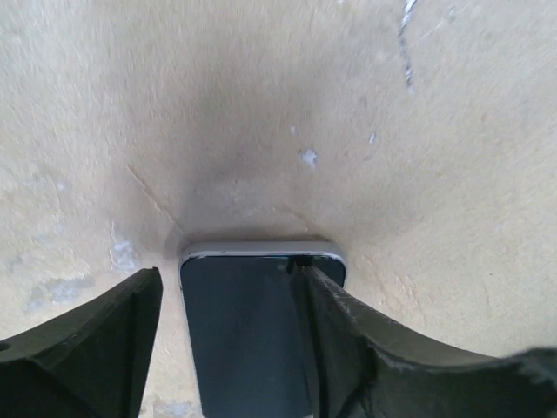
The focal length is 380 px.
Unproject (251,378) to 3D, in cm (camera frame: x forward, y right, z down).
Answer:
(19.8, -1.5, 9.1)

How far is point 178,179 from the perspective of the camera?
134 millimetres

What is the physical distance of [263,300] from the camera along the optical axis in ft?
0.537

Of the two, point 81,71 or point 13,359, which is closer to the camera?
point 13,359

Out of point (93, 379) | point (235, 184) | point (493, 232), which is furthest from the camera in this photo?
point (493, 232)

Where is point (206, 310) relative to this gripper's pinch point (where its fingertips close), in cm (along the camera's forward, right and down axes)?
(1.8, -1.3, 1.9)

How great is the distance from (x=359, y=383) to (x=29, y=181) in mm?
125

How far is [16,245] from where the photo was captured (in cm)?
14.2

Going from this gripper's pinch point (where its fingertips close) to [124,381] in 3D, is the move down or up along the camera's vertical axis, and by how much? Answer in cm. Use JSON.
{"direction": "down", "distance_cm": 2.1}

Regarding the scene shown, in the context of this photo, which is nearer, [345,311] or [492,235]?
[345,311]

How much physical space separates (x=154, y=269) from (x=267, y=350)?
80 millimetres

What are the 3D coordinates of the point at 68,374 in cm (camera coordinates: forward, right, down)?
(6.7, -4.0, 3.1)

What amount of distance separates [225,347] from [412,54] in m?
0.148

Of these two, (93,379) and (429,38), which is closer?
(93,379)

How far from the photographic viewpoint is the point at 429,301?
194 millimetres

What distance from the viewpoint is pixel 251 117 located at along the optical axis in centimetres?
12.4

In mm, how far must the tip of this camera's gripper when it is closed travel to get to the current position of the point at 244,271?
8

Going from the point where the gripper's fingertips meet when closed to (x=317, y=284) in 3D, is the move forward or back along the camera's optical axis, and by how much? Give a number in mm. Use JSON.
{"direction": "back", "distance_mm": 27}

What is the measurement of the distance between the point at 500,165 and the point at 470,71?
43 millimetres

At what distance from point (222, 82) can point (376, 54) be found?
48 millimetres

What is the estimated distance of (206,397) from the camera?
0.206 meters

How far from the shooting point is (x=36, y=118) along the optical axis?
11.4cm

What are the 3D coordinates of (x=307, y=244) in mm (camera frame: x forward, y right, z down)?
(155, 12, 14)

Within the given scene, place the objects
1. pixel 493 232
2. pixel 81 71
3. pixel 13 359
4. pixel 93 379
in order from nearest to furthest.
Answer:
pixel 13 359
pixel 93 379
pixel 81 71
pixel 493 232

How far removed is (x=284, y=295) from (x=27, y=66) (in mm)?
125

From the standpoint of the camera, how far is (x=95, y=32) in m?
0.102

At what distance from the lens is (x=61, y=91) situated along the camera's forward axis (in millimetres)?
110
